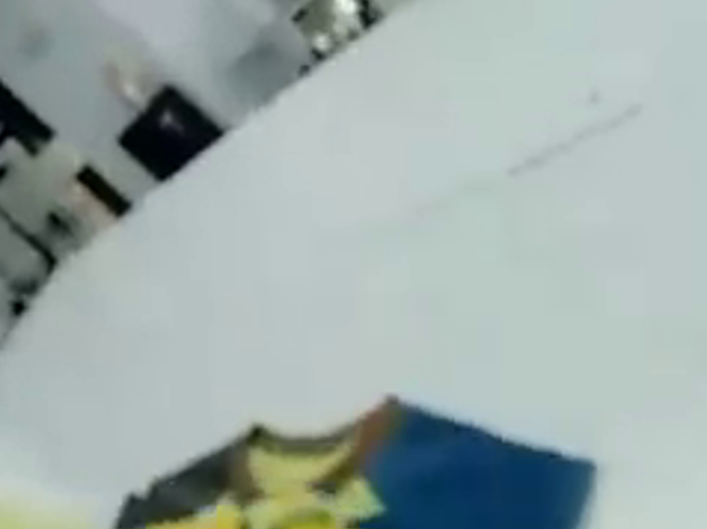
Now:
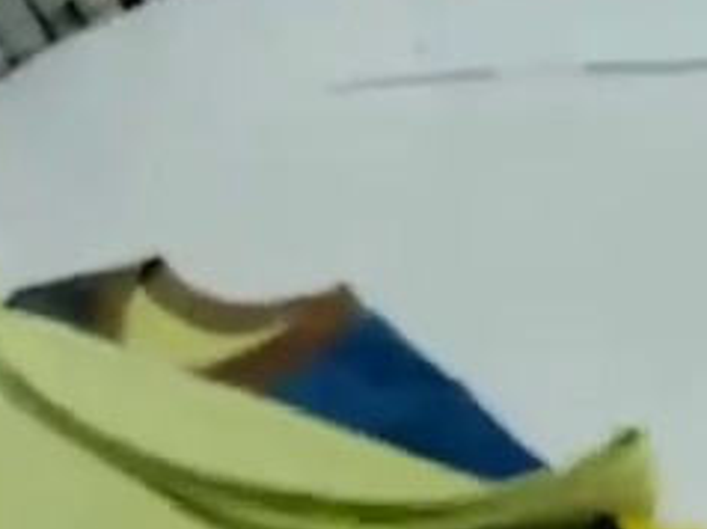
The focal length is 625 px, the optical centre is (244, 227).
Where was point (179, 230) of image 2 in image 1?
[261, 396]
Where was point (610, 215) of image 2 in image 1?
[540, 281]
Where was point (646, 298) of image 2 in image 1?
[572, 327]
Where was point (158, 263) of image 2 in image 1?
[259, 428]
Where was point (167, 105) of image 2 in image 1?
[204, 300]
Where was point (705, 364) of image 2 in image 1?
[615, 352]
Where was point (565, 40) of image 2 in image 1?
[485, 150]
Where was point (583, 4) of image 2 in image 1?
[491, 109]
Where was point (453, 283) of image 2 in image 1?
[456, 366]
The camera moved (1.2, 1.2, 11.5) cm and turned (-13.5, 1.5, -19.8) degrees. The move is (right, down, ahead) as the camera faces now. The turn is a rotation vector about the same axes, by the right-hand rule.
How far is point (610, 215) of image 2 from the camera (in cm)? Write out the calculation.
In image 1: (540, 281)
Lens distortion: too large to triangulate
Estimated depth ≈ 19.4 cm
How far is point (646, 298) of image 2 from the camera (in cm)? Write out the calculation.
In image 1: (572, 327)
Lens distortion: too large to triangulate
Estimated depth ≈ 15.9 cm
